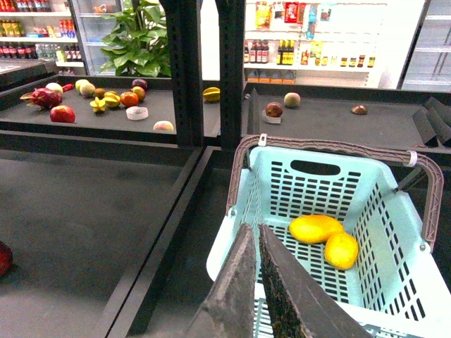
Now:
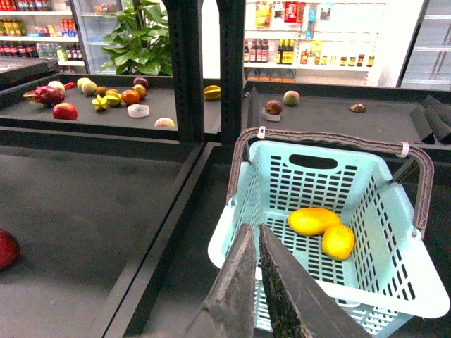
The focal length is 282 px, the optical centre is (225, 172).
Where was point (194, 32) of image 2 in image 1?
[193, 34]
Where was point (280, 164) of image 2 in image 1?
[281, 170]
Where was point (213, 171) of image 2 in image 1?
[213, 176]
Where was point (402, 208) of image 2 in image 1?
[409, 218]
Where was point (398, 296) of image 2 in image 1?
[406, 313]
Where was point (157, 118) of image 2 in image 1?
[156, 121]
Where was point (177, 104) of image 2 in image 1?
[176, 107]
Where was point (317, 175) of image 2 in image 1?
[319, 182]
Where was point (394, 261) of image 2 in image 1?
[401, 275]
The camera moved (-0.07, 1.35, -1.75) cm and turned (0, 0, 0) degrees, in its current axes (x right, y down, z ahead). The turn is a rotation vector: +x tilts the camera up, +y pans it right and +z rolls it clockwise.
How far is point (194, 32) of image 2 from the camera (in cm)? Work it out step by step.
In image 1: (193, 34)
Lens distortion: small
Without the rotation = (193, 34) rotated by (0, 0, 0) degrees = (193, 34)
Disparity in y = 34 - 32 = 2 px, too small to triangulate
Depth ~ 78.7 cm
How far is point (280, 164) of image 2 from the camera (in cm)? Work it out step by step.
In image 1: (281, 170)
Lens distortion: small
Without the rotation = (281, 170) rotated by (0, 0, 0) degrees = (281, 170)
Disparity in y = 170 - 164 = 6 px, too small to triangulate
Depth ~ 66.0 cm
